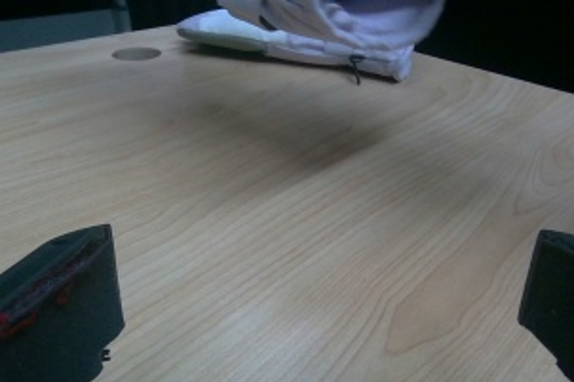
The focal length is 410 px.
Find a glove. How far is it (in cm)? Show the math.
Location: (215, 29)
Opposite edges: (184, 21), (411, 65)
Span in pixels = √((411 − 184)² + (65 − 21)²) = 231 px
True span ≈ 23.4 cm
Distance = focal length × true span ÷ span in pixels = 410 × 23.4 ÷ 231 = 41.5 cm
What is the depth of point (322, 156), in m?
0.270
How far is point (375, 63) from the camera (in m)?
0.382
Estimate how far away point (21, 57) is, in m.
0.412
